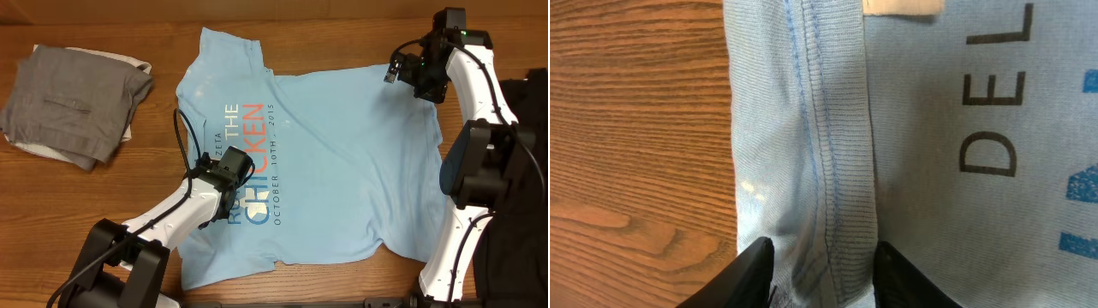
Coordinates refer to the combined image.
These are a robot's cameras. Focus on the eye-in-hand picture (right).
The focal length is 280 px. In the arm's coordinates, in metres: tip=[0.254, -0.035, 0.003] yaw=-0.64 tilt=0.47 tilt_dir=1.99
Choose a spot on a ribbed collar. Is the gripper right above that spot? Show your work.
Ribbed collar: pixel (841, 154)
Going straight down, the gripper lands at: (822, 252)
Error right in the image ≈ 0.004 m
Error up in the image ≈ 0.034 m
Image right, in the arm's axes = (cos(yaw), sin(yaw)) = (cos(-0.64), sin(-0.64)) = (0.802, -0.597)
Image up, in the arm's axes = (-sin(yaw), cos(yaw)) = (0.597, 0.802)
Move = error right × image right + error up × image up = 0.004 × (0.802, -0.597) + 0.034 × (0.597, 0.802) = (0.024, 0.025) m
Goal = tip + move = (0.254, -0.035) + (0.024, 0.025) = (0.278, -0.010) m
Distance to move = √(0.024² + 0.025²) = 0.035 m
Lined up (within 0.02 m)? 0.035 ≥ 0.02, so no
